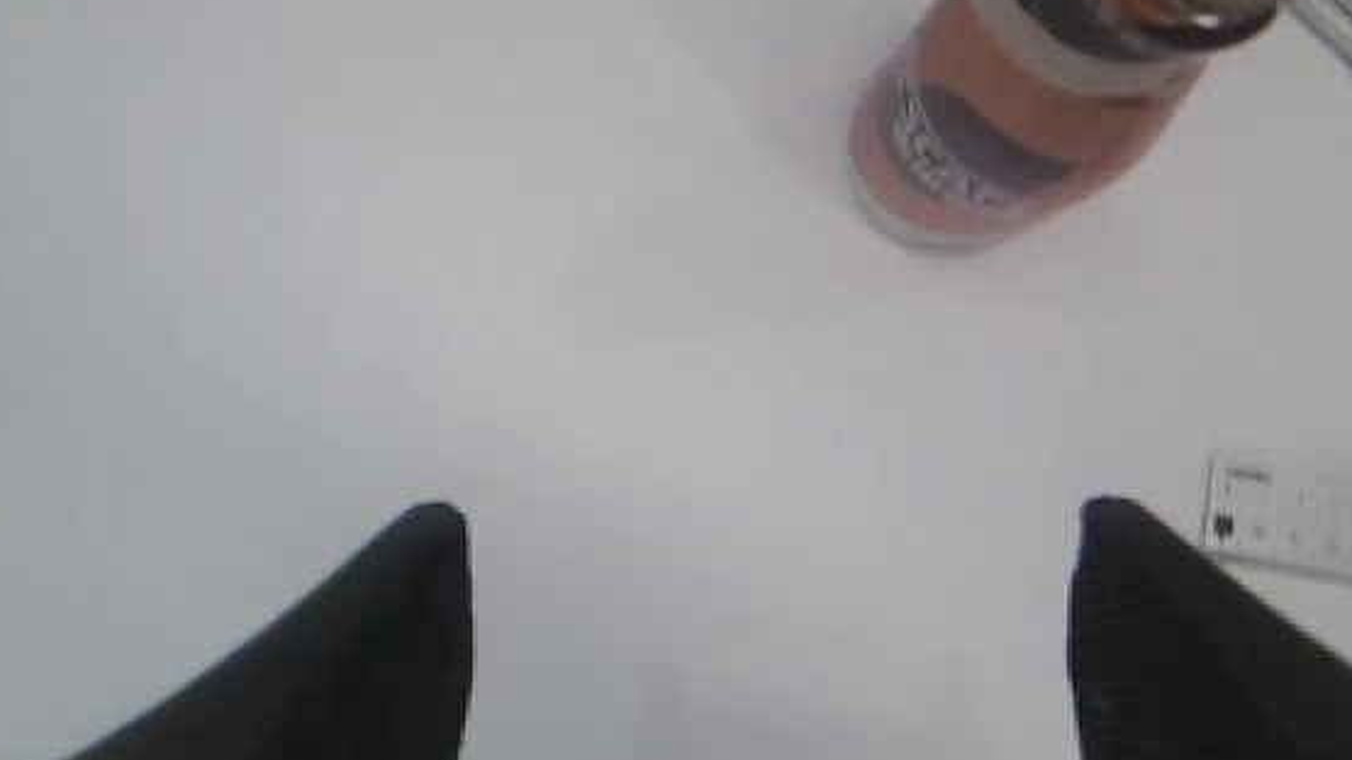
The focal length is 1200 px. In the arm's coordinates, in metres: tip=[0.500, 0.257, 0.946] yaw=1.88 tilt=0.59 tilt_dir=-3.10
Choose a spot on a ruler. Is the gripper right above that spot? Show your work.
Ruler: at (1277, 512)
Spot straight below the gripper: (632, 543)
Gap right in the picture ~ 0.175 m
Gap up in the picture ~ 0.010 m
Picture right, in the arm's axes = (cos(yaw), sin(yaw)) = (cos(1.88), sin(1.88)) = (-0.304, 0.953)
Picture up, in the arm's axes = (-sin(yaw), cos(yaw)) = (-0.953, -0.304)
Move = gap right * picture right + gap up * picture up = 0.175 * (-0.304, 0.953) + 0.010 * (-0.953, -0.304) = (-0.063, 0.164) m
New position = tip + move = (0.500, 0.257) + (-0.063, 0.164) = (0.437, 0.421) m
Length of the move = sqrt((-0.063)**2 + 0.164**2) = 0.176 m
Lined up (within 0.02 m)? 0.176 >= 0.02, so no
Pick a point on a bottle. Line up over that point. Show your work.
Bottle: at (1056, 57)
Spot straight below the gripper: (632, 543)
Gap right in the picture ~ 0.065 m
Gap up in the picture ~ 0.088 m
Picture right, in the arm's axes = (cos(yaw), sin(yaw)) = (cos(1.88), sin(1.88)) = (-0.304, 0.953)
Picture up, in the arm's axes = (-sin(yaw), cos(yaw)) = (-0.953, -0.304)
Move = gap right * picture right + gap up * picture up = 0.065 * (-0.304, 0.953) + 0.088 * (-0.953, -0.304) = (-0.104, 0.035) m
New position = tip + move = (0.500, 0.257) + (-0.104, 0.035) = (0.396, 0.292) m
Length of the move = sqrt((-0.104)**2 + 0.035**2) = 0.110 m
Lined up already (within 0.02 m)? 0.110 >= 0.02, so no
